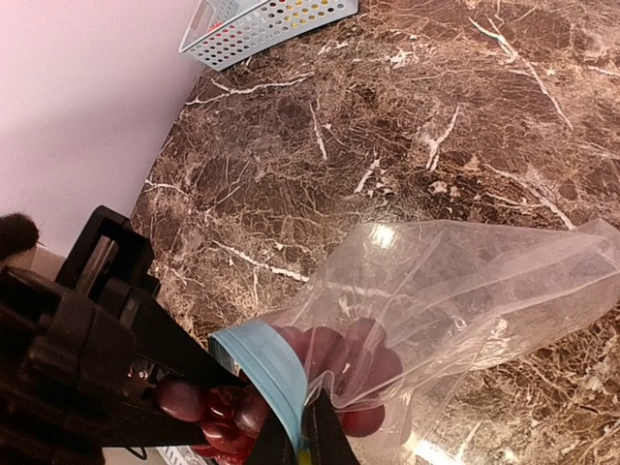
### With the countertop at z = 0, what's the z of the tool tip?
17.5 cm

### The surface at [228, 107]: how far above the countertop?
0.0 cm

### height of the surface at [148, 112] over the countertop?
3.6 cm

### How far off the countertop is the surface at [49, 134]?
19.7 cm

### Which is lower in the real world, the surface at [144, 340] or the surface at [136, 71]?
The surface at [136, 71]

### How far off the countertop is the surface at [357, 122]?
0.0 cm

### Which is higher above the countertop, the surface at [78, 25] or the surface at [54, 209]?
The surface at [78, 25]

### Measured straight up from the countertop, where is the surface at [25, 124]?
24.7 cm

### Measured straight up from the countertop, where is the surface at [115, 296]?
21.5 cm

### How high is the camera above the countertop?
26.3 cm

